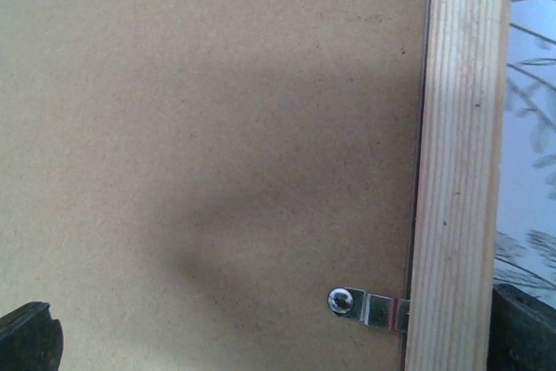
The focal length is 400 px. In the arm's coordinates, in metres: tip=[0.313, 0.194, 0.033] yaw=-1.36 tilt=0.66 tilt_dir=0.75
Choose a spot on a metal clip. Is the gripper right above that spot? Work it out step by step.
Metal clip: at (380, 312)
Spot straight below the gripper: (287, 302)
Gap right in the picture ~ 0.026 m
Gap up in the picture ~ -0.001 m
Picture right, in the arm's axes = (cos(yaw), sin(yaw)) = (cos(-1.36), sin(-1.36)) = (0.209, -0.978)
Picture up, in the arm's axes = (-sin(yaw), cos(yaw)) = (0.978, 0.209)
Move = gap right * picture right + gap up * picture up = 0.026 * (0.209, -0.978) + (-0.001) * (0.978, 0.209) = (0.004, -0.026) m
Goal = tip + move = (0.313, 0.194) + (0.004, -0.026) = (0.317, 0.168) m
Distance to move = sqrt(0.004**2 + (-0.026)**2) = 0.026 m
Lined up (within 0.02 m)? 0.026 >= 0.02, so no
